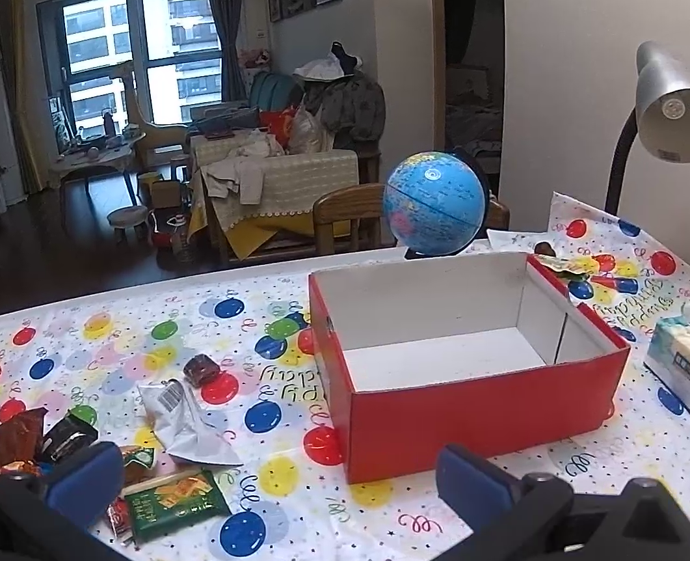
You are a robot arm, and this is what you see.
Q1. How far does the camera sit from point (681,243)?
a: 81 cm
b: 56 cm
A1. a

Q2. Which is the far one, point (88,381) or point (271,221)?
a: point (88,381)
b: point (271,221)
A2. b

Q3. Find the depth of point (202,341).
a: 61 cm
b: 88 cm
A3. a

